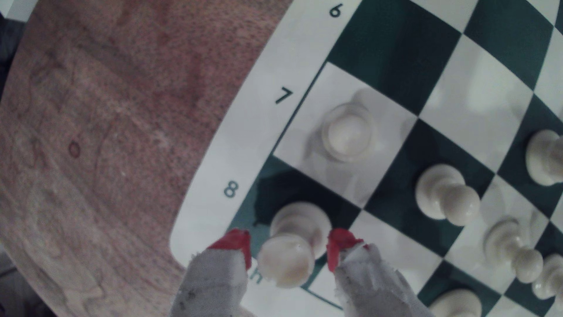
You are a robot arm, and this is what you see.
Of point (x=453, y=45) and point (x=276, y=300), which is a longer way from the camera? Point (x=276, y=300).
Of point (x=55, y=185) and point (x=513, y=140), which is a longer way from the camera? Point (x=55, y=185).
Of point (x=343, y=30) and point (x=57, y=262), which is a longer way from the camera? Point (x=57, y=262).
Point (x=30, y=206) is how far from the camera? 14.7 cm.
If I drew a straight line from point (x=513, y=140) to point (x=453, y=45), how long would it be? 4.1 cm.
